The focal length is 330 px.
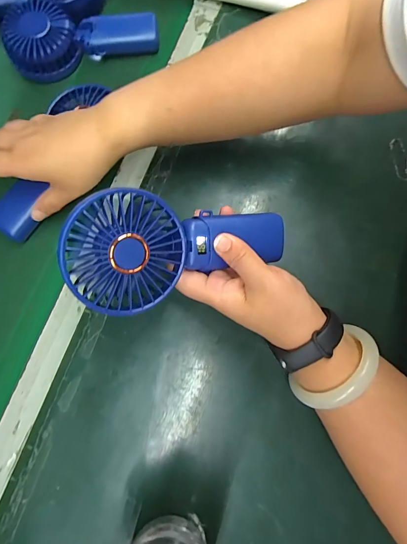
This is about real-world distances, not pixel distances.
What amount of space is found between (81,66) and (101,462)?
1.448 feet

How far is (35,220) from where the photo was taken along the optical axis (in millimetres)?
318

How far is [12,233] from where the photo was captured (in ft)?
1.039

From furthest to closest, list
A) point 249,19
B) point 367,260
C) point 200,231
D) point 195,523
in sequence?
point 249,19
point 367,260
point 195,523
point 200,231

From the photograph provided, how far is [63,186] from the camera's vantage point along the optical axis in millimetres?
287

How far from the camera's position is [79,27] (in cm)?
36.6

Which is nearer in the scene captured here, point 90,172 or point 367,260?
point 90,172

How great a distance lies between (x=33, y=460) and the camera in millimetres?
288

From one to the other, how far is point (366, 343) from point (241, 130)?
20.8 cm

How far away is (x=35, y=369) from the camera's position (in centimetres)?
30.7

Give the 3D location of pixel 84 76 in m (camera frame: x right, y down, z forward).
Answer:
(-0.155, -0.256, 0.400)

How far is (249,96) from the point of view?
0.260m

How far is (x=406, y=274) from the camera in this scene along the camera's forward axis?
1.111 feet

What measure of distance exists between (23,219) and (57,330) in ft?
0.374

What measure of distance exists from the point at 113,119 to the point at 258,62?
0.124 m

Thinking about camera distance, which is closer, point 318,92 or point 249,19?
point 318,92

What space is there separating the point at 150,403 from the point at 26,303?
0.534 ft

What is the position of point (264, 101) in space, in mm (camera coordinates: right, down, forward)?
(50, -142, 264)

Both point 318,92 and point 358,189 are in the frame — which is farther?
point 358,189

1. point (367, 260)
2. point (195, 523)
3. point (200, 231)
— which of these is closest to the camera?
point (200, 231)

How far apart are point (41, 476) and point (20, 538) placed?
0.146 feet

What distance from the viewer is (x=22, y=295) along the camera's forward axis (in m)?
0.337

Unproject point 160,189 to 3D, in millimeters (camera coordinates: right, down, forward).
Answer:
(-46, -90, 346)
